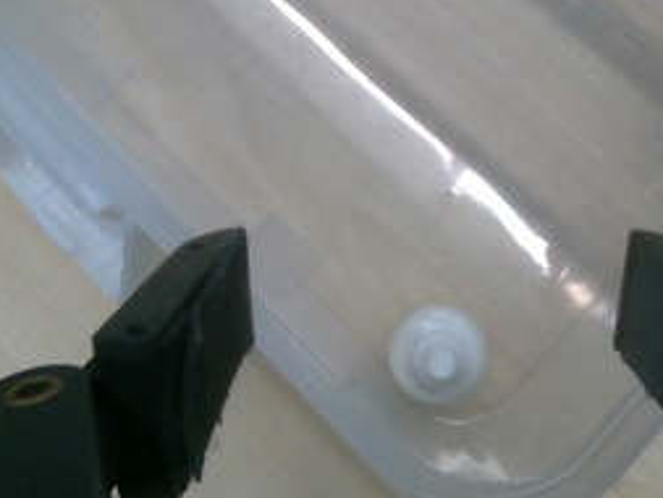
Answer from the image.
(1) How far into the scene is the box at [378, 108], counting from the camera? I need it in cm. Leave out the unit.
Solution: 24.4
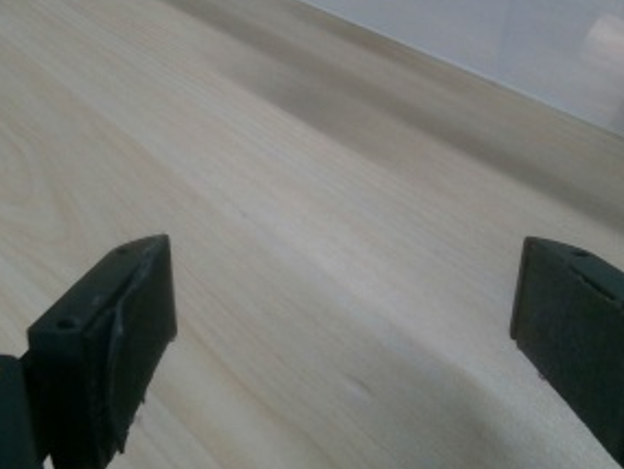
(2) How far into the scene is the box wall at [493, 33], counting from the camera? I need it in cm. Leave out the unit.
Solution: 19.7
